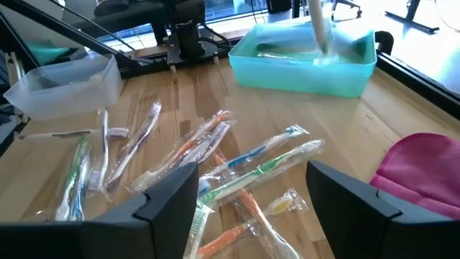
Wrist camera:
The distance separating the toothbrush @ 270,168 from the fingertips is 0.196 m.
With the gripper as reference, the magenta cloth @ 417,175 sits to the right.
The estimated depth of the magenta cloth from the camera is 0.273 m.
In image space, the end effector points at the magenta cloth after moving down.
